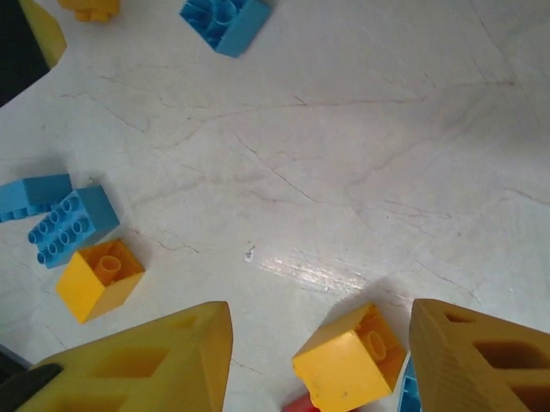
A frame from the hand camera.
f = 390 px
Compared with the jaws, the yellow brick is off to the right.
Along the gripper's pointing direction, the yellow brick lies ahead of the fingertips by 51 mm.
